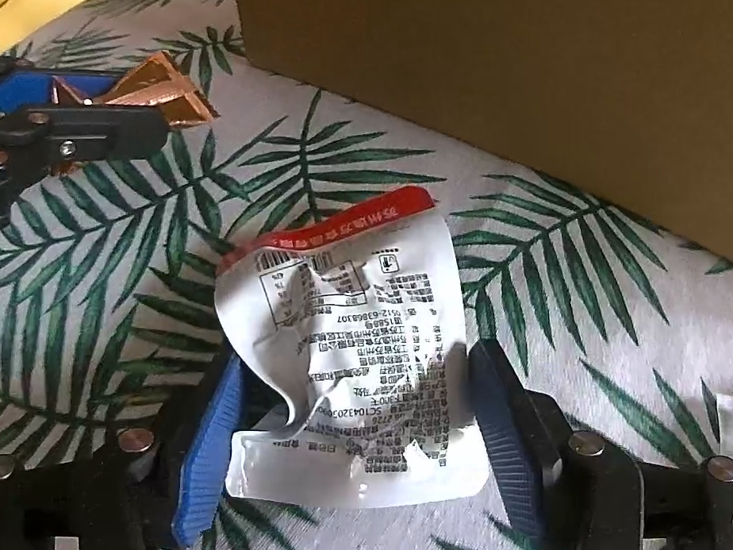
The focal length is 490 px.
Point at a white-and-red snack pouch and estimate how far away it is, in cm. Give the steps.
Location: (356, 369)
Edges: (252, 372), (466, 337)
Span in the image = sqrt((466 - 252)^2 + (372 - 337)^2) = 217 px
Real span: about 5.2 cm
Distance from the camera = focal length * real span / span in the image = 490 * 5.2 / 217 = 11.7 cm
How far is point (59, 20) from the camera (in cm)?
28.7
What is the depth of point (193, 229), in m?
0.160
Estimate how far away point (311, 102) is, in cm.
20.3
